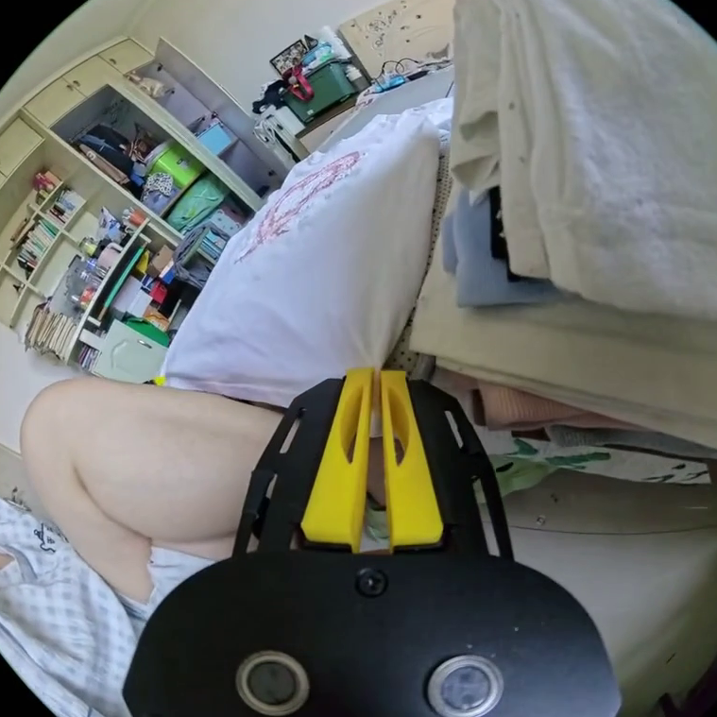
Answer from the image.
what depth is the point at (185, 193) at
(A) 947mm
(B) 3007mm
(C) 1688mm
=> (B)
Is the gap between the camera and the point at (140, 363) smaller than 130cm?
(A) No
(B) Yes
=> (A)
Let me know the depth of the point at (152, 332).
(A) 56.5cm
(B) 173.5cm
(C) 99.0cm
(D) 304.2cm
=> (D)
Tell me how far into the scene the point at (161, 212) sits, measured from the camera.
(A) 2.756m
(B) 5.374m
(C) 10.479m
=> (A)
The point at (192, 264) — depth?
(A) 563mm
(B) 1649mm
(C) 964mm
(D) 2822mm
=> (D)
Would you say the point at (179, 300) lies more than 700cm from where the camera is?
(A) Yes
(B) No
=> (B)
